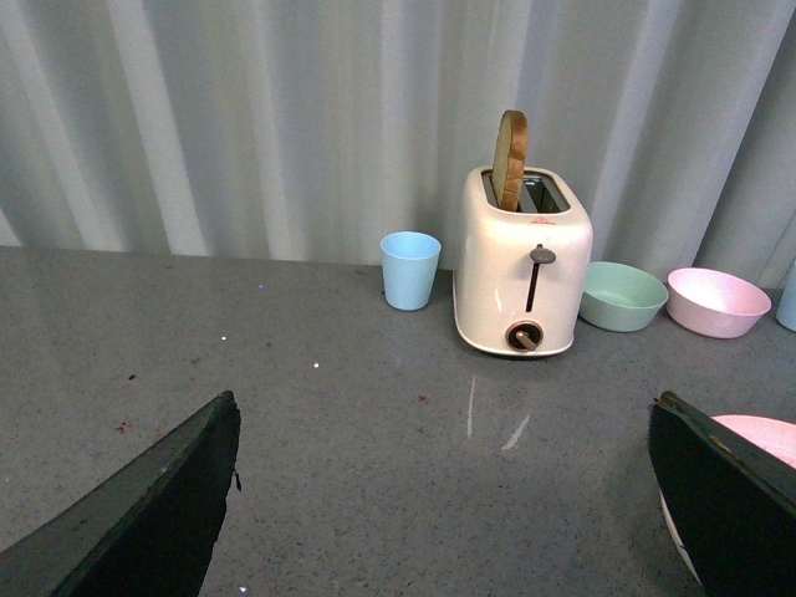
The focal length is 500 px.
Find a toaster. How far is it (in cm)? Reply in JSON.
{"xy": [524, 258], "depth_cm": 49.8}
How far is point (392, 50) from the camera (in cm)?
59.4
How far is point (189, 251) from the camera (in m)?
0.77
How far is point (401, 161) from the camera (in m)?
0.68
